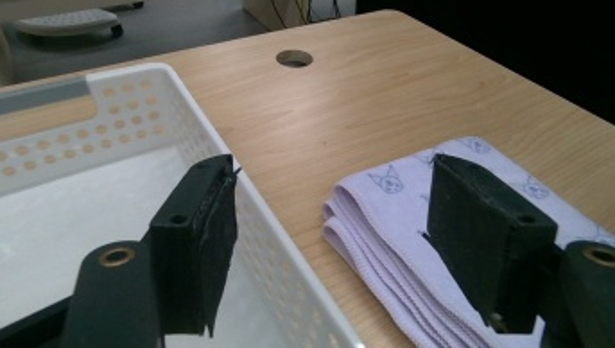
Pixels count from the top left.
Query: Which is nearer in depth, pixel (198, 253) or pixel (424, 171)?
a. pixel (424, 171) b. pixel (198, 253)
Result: b. pixel (198, 253)
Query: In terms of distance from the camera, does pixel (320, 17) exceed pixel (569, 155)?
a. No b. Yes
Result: b. Yes
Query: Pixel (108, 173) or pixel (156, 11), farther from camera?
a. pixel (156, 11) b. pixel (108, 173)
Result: a. pixel (156, 11)
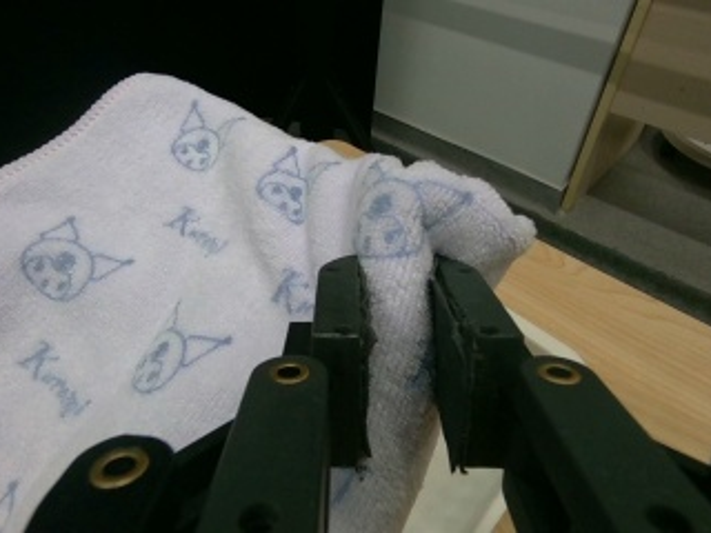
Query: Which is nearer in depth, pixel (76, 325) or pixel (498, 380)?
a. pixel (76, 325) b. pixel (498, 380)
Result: b. pixel (498, 380)
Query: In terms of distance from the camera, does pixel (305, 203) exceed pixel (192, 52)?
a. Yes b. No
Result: b. No
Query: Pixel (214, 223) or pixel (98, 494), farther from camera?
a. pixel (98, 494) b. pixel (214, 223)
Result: b. pixel (214, 223)
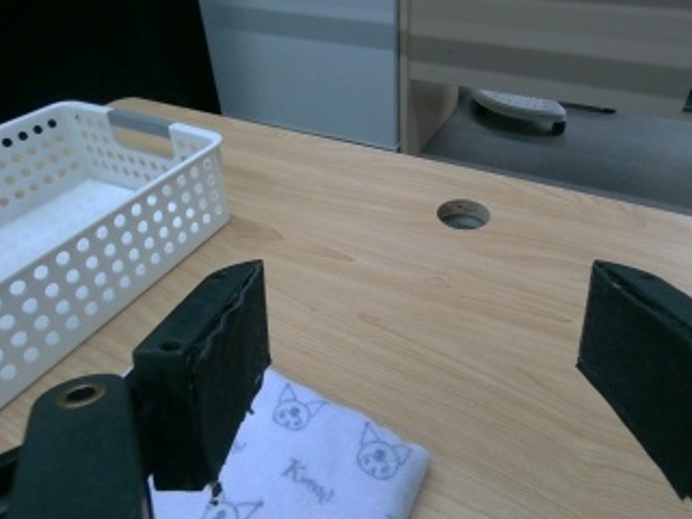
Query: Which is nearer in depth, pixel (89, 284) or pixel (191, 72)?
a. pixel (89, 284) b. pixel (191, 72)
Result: a. pixel (89, 284)
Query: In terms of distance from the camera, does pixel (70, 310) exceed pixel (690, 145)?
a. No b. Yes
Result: a. No
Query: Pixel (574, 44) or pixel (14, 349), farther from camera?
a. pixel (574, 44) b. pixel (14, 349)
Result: a. pixel (574, 44)
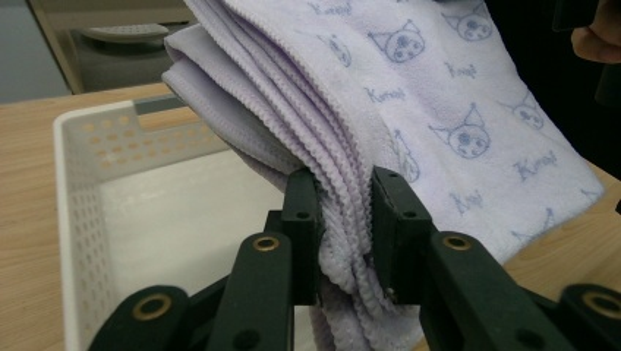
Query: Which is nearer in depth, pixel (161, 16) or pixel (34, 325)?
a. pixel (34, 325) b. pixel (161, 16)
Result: a. pixel (34, 325)
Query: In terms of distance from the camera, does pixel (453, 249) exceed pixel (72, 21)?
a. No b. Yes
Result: a. No
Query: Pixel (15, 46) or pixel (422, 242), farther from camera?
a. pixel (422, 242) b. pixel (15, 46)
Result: b. pixel (15, 46)
